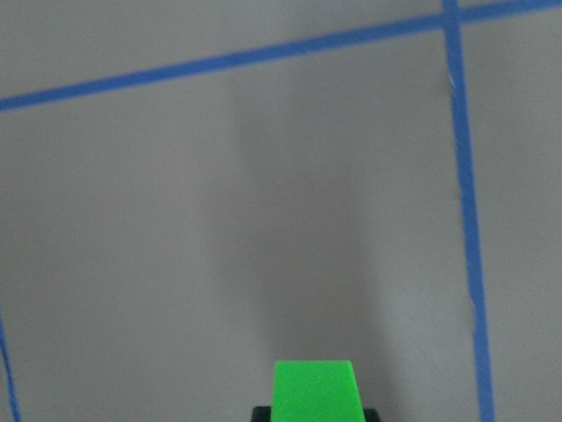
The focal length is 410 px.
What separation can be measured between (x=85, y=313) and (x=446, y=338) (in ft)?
0.93

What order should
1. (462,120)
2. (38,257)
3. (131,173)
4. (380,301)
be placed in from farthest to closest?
(38,257)
(131,173)
(380,301)
(462,120)

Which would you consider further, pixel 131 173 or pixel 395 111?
pixel 131 173

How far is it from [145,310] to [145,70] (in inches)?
7.35

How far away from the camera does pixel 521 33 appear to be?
0.25 m

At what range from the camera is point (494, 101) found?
0.26 m

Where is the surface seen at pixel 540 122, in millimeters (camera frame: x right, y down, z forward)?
(162, -55, 254)

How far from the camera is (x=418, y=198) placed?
0.27 meters

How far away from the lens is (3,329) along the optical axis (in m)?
0.36

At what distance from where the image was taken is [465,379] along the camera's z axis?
0.28 meters

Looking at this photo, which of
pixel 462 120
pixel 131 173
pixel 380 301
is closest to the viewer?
pixel 462 120

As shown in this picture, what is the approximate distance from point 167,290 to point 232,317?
0.185 feet

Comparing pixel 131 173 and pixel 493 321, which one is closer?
pixel 493 321

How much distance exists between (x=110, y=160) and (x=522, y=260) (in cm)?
30.5

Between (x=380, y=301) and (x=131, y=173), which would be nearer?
(x=380, y=301)

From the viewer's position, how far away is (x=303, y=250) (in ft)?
0.96

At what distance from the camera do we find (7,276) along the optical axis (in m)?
0.35

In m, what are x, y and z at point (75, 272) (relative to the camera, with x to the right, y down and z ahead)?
(-0.172, 0.052, 0.336)

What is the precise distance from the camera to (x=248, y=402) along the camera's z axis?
317 mm

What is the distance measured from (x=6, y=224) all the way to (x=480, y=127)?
378 mm

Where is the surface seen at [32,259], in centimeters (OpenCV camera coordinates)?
(-21.1, 4.2, 34.4)

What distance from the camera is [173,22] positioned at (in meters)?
0.29

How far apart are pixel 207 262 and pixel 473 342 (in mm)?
197
